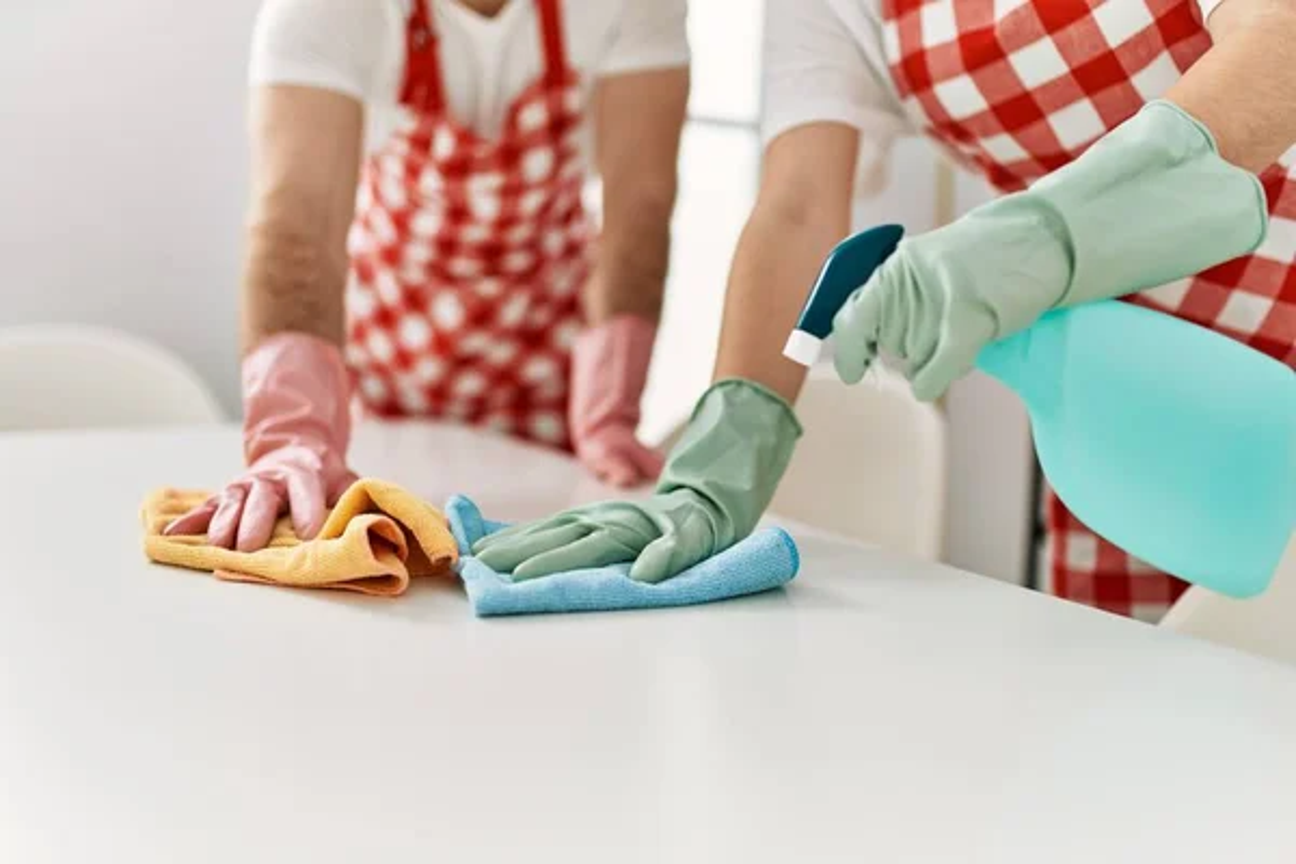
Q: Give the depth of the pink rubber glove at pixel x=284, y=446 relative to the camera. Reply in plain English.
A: The range from the camera to the pink rubber glove at pixel x=284, y=446 is 175 cm.
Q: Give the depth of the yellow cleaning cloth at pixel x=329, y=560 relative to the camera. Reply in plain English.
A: The range from the camera to the yellow cleaning cloth at pixel x=329, y=560 is 147 cm.
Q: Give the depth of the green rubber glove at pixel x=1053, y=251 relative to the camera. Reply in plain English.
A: The range from the camera to the green rubber glove at pixel x=1053, y=251 is 134 cm.
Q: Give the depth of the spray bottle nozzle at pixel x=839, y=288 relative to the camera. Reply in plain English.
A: The range from the camera to the spray bottle nozzle at pixel x=839, y=288 is 144 cm.
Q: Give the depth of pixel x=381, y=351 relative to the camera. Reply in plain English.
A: The range from the camera to pixel x=381, y=351 is 229 cm.
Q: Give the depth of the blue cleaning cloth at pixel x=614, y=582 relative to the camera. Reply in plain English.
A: The range from the camera to the blue cleaning cloth at pixel x=614, y=582 is 146 cm.
